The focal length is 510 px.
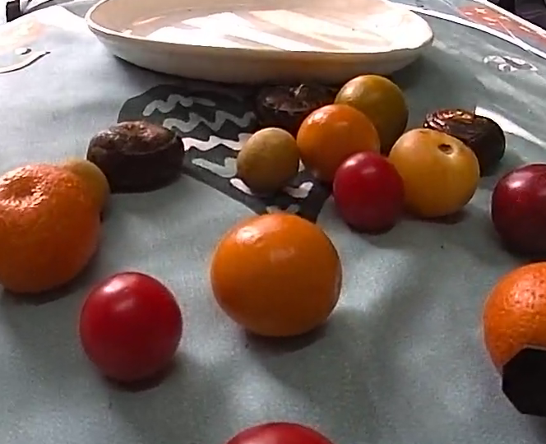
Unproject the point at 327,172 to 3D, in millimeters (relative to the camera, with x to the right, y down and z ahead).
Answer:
(23, -22, 218)

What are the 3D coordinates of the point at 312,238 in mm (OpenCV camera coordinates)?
(12, 5, 149)

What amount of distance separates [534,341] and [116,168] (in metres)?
0.171

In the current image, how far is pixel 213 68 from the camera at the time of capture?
279 millimetres

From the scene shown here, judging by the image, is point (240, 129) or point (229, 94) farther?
point (229, 94)

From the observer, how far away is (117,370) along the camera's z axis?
13.0 cm

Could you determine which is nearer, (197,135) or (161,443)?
(161,443)

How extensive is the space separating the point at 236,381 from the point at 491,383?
0.081 m

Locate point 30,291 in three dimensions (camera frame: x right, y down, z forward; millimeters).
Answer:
(-83, 21, 158)

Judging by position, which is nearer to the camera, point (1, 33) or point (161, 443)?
point (161, 443)

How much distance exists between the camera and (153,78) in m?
0.311

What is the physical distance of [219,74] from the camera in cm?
28.5

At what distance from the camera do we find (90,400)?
0.432 ft

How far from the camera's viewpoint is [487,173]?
24.9 centimetres

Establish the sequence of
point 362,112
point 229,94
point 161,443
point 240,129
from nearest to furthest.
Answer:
point 161,443
point 362,112
point 240,129
point 229,94

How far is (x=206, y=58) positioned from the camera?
0.271 metres

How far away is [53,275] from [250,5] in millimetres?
376

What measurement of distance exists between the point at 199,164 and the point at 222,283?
107mm

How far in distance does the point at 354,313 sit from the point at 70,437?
98 mm

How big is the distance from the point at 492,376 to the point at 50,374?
0.139 meters

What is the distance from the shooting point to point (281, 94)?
0.861 feet

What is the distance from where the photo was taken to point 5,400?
128 mm

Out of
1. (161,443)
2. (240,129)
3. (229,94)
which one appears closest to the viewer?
(161,443)
